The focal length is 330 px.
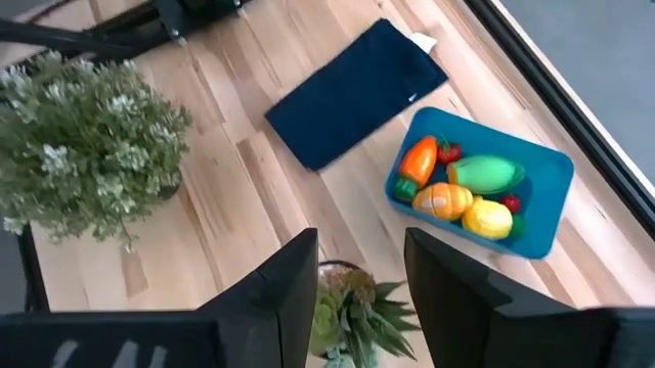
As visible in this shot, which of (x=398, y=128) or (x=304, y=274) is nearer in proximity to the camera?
(x=304, y=274)

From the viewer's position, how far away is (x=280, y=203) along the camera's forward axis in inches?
17.80

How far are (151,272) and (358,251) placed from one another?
0.279m

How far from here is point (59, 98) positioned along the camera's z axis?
10.85 inches

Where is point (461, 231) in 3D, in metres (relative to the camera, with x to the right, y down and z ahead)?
(0.141, 0.052, 0.370)

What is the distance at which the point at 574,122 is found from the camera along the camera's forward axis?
42.7 centimetres

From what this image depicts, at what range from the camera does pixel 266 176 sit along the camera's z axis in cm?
46.4

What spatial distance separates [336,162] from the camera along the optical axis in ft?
1.514

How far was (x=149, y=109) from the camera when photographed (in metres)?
0.333

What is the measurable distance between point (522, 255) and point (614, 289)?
0.134 m

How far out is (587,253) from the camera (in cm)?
40.2

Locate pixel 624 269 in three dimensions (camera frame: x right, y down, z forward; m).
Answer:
(0.347, 0.101, 0.394)

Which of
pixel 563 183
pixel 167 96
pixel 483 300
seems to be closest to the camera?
pixel 483 300

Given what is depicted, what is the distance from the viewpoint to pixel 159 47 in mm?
538

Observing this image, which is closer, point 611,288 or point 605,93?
point 611,288

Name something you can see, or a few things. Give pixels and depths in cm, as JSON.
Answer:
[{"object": "bright blue tupperware", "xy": [548, 189], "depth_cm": 39.3}, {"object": "lemon", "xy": [486, 217], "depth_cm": 37.6}, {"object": "carrot", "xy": [420, 162], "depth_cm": 41.3}]

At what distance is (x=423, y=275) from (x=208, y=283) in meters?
0.407

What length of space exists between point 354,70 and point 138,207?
0.329 metres
